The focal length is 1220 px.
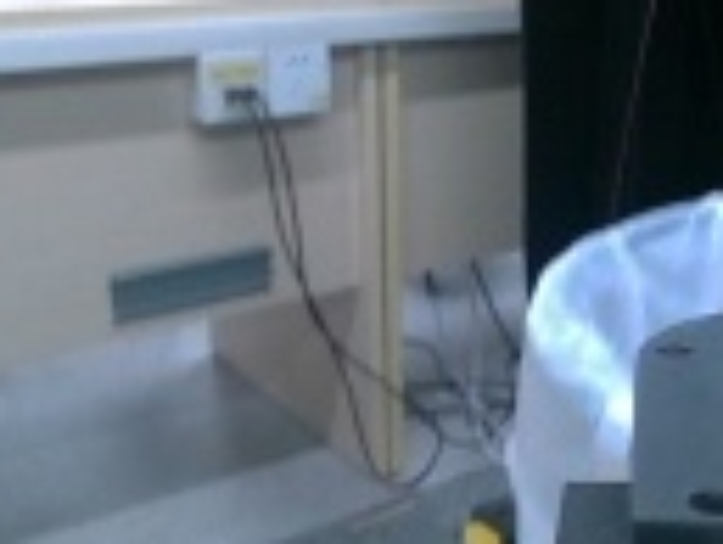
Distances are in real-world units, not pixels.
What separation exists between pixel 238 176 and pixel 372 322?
0.306m

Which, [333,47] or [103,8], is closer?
[103,8]

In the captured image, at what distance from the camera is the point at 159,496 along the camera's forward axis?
75.44 inches

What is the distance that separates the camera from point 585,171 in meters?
1.540

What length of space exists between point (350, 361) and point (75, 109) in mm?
533

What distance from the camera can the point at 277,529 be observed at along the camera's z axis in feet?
5.917

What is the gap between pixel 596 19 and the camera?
4.830 ft

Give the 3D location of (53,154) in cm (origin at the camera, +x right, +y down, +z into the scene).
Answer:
(-33.6, -13.1, 153.1)

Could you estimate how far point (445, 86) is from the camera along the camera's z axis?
1.749 m

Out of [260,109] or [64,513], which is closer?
[260,109]

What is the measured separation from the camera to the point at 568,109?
1499mm

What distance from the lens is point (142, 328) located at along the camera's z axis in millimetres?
1655

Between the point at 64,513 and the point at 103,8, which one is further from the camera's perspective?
the point at 64,513

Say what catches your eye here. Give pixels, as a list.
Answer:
- white bag (641, 322)

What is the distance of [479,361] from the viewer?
7.345ft

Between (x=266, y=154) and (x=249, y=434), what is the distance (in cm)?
60.6

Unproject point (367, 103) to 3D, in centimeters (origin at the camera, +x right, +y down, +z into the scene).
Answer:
(1.6, -22.4, 169.7)

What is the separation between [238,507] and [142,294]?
40.0cm
